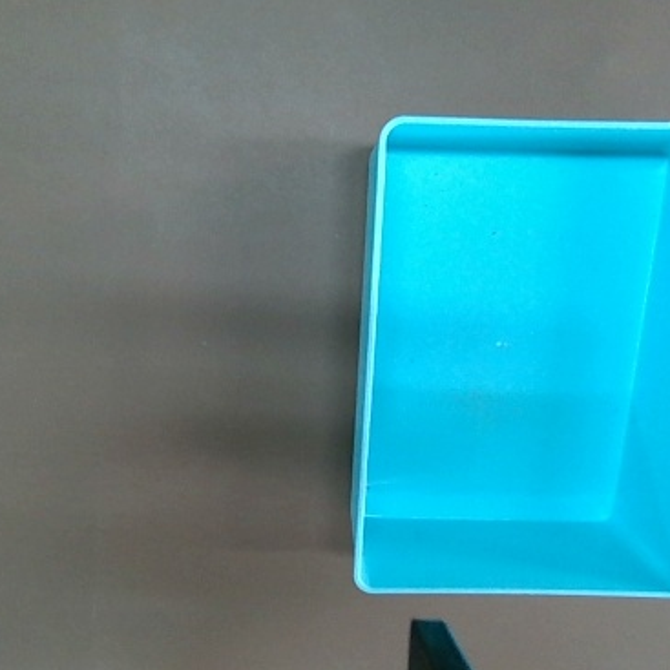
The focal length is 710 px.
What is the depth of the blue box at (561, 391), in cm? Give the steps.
True size: about 32.2 cm
Opposite edges: (552, 592), (575, 123)
Apparent size = sqrt((575 - 552)^2 + (592 - 123)^2) = 470 px
Distance from the camera = focal length * true size / apparent size = 710 * 32.2 / 470 = 48.6 cm
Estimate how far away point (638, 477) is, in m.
0.553
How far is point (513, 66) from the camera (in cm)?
50.9
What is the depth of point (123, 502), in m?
0.597
